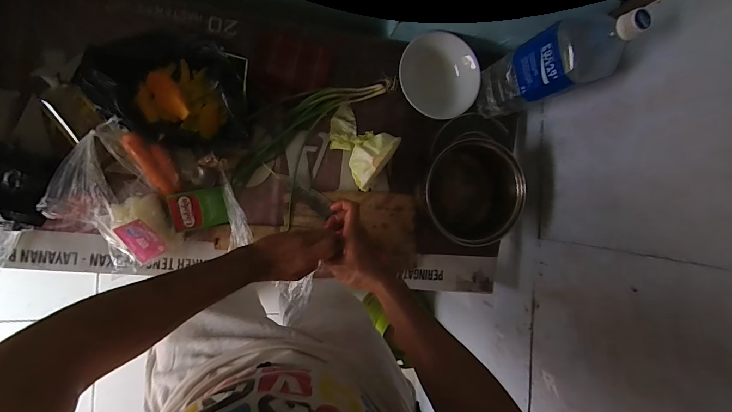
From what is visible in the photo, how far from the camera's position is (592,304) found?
0.569 meters

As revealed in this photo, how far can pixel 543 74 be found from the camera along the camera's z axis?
20.58 inches

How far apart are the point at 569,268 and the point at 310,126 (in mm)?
536

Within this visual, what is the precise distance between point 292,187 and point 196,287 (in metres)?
0.259

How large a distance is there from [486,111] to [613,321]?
42.4cm

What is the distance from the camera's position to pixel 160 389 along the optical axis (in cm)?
50.3

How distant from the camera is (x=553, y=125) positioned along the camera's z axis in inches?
27.08

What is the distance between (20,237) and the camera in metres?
0.554

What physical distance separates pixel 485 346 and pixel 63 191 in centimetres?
89.4

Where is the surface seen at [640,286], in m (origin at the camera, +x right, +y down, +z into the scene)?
(0.387, 0.113, 0.486)

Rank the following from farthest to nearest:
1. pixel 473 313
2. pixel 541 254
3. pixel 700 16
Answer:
pixel 473 313 → pixel 541 254 → pixel 700 16

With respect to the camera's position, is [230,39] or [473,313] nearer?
[230,39]

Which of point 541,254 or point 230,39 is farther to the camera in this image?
point 541,254

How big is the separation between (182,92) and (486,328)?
2.740 feet

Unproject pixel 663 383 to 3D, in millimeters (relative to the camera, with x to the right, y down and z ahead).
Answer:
(381, 227, 441)

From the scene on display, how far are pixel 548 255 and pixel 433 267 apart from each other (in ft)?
0.737

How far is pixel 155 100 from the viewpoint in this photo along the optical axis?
1.886ft

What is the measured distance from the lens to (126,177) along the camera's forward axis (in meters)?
0.580

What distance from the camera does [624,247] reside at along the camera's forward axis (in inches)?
20.11

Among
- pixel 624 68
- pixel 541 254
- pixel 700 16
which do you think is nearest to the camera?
pixel 700 16

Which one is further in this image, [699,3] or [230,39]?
[230,39]

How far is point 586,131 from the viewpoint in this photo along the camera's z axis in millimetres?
601

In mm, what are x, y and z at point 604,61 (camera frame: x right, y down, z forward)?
(339, -205, 489)
